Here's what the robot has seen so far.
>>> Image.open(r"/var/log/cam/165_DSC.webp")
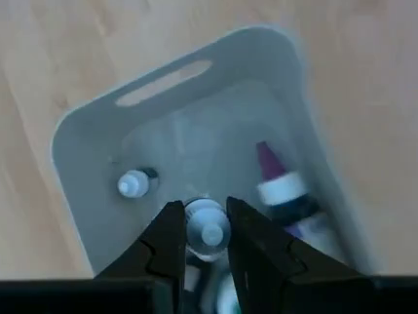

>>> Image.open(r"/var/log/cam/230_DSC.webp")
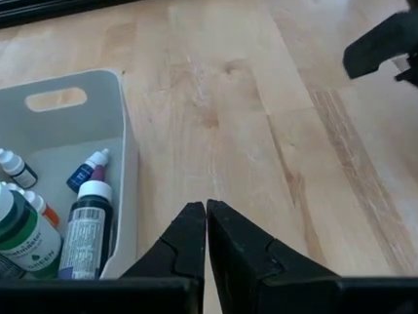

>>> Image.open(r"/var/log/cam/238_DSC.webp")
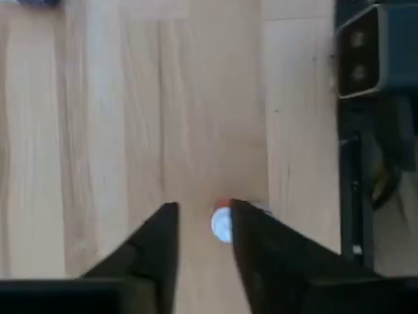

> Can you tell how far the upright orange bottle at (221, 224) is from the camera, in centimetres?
17.5
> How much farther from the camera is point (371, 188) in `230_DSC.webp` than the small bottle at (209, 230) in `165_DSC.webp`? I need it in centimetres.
16.7
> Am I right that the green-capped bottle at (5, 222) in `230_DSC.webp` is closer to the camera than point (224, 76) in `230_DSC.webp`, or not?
Yep
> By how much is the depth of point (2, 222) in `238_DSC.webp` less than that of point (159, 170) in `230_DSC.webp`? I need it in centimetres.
7.9
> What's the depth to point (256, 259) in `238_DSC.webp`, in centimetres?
8.2
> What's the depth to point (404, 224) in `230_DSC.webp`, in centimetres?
23.9
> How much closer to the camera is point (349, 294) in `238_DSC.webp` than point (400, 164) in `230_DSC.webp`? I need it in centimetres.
22.3
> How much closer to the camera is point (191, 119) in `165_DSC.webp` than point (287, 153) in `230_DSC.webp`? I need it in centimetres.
6.0
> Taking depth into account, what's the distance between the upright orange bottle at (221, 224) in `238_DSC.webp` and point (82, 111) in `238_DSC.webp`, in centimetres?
11.9
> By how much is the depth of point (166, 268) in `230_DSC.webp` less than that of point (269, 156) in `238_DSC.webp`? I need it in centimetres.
14.8
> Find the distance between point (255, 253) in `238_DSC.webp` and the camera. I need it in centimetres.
8.3
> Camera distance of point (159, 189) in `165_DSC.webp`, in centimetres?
23.2
